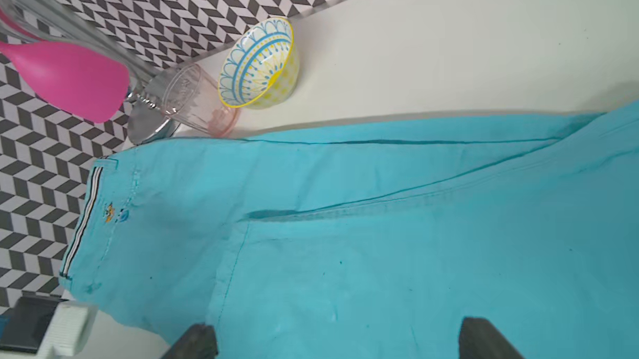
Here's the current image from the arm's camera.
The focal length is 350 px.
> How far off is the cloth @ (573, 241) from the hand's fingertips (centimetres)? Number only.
21.3
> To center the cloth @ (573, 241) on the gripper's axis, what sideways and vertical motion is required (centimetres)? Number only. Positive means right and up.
[16.6, -7.3]
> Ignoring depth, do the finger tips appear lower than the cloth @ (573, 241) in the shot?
yes
